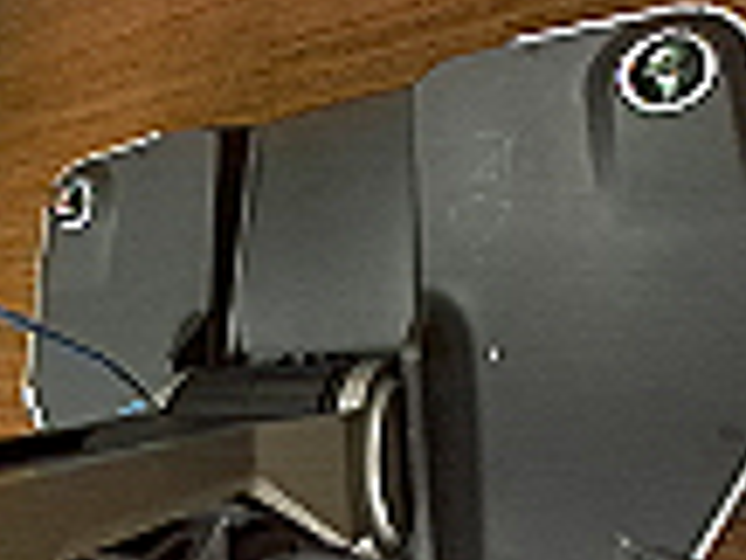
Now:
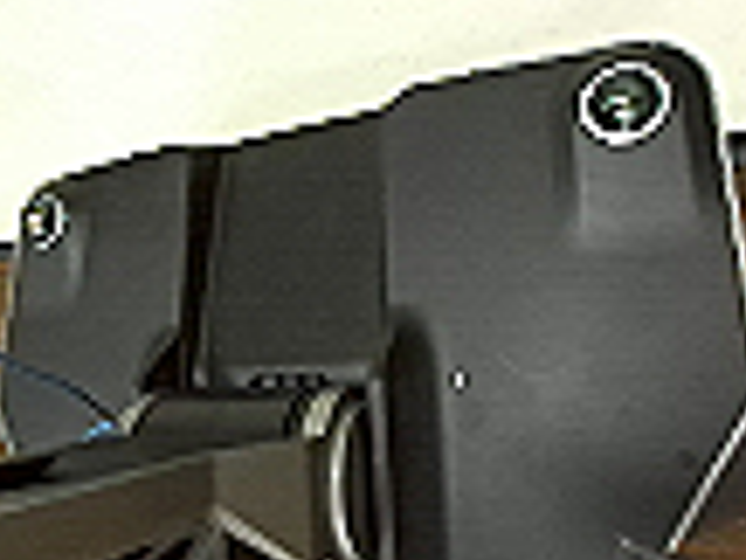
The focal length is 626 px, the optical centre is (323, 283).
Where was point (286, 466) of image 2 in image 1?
[322, 441]
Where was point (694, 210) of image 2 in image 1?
[740, 183]
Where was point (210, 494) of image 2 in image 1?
[251, 465]
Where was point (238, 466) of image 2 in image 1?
[274, 440]
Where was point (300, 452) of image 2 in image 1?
[335, 427]
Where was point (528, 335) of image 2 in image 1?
[565, 311]
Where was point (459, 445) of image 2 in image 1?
[495, 422]
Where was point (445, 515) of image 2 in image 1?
[481, 491]
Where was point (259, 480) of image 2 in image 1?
[298, 454]
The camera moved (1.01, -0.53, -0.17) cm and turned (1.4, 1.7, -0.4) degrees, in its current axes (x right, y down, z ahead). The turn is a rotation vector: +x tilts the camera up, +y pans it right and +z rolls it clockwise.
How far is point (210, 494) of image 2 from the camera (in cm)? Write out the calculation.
In image 1: (251, 465)
Lens distortion: small
With the camera's turn undone = (251, 465) rotated by (-1.4, -1.7, 0.4) degrees = (230, 482)
Shift in x = 230 - 210 = 20 px
Pixels from centre = 230 - 323 = -93 px
Depth = (focal length × move right - pixels from centre × move ahead) / shift = (626 × 1.01 - (-93) × (-0.17)) / 20 = (632.26 - 15.81) / 20 = 616.45 / 20 = 30.8 cm
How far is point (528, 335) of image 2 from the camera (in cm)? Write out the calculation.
In image 1: (565, 311)
Lens distortion: small
With the camera's turn undone = (565, 311) rotated by (-1.4, -1.7, 0.4) degrees = (544, 328)
Shift in x = 544 - 528 = 16 px
Pixels from centre = 544 - 323 = 221 px
Depth = (focal length × move right - pixels from centre × move ahead) / shift = (626 × 1.01 - 221 × (-0.17)) / 16 = (632.26 - (-37.57)) / 16 = 669.83 / 16 = 41.9 cm
